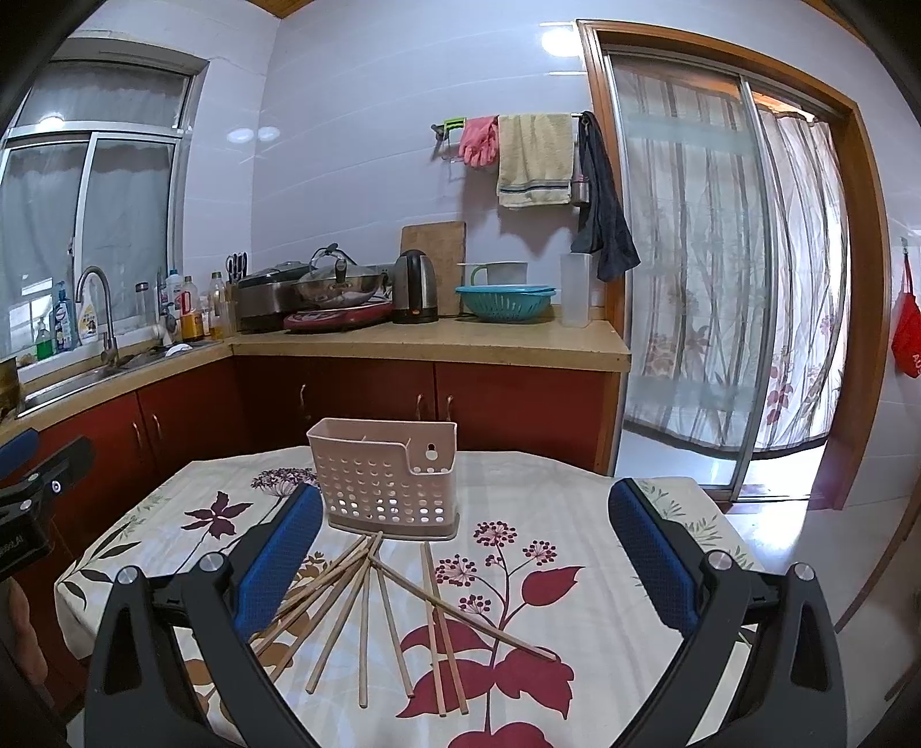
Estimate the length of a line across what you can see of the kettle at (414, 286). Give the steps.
Real size: about 13.8 cm
Edge pixels: (392, 286), (436, 286)
Apparent size = 436 - 392 = 44 px
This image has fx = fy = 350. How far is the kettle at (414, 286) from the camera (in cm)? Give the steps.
Depth = focal length * real size / apparent size = 350 * 13.8 / 44 = 109.8 cm
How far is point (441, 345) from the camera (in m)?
0.739
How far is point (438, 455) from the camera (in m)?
0.454
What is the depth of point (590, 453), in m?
0.725
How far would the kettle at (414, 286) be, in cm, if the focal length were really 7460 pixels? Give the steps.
Depth = focal length * real size / apparent size = 7460 * 13.8 / 44 = 2339.7 cm
